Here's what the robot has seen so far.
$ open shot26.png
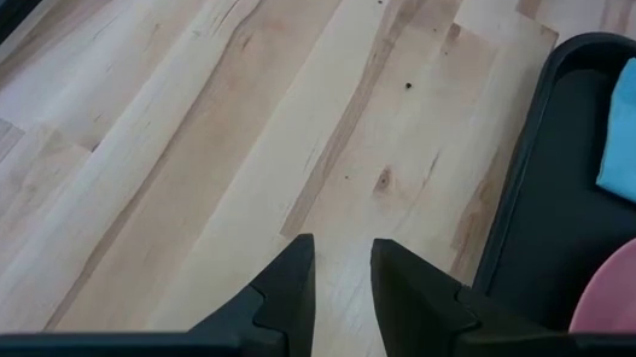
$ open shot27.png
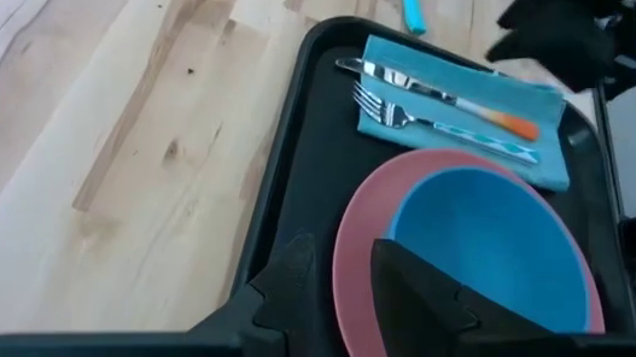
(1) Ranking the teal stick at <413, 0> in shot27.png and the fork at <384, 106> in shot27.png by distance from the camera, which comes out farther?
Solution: The teal stick.
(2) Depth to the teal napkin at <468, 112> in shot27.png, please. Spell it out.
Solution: Forty-two centimetres.
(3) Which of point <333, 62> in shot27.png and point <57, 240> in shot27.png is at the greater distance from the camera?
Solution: Point <333, 62> in shot27.png.
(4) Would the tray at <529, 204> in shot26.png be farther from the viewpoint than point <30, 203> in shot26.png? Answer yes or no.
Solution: Yes.
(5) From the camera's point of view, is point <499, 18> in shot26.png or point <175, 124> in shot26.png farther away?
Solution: Point <499, 18> in shot26.png.
